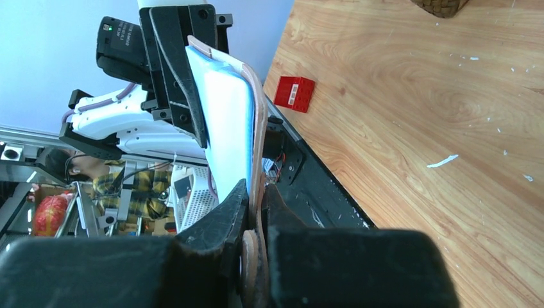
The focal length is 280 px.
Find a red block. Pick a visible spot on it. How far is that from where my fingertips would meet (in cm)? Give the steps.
Where the fingertips would meet: pixel (258, 185), depth ≈ 14.9 cm
Red block: pixel (295, 86), depth ≈ 54.0 cm
Ahead = object depth − fingertip depth = 54.0 − 14.9 = 39.1 cm
Right of the fingertips ≈ 5.7 cm
Down from the fingertips ≈ -14.6 cm
Total distance = √(ahead² + right² + down²) = √(39.1² + 5.7² + (-14.6)²) = 42.1 cm
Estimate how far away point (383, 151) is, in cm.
35.4
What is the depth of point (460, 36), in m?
0.287
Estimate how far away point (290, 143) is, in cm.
56.4
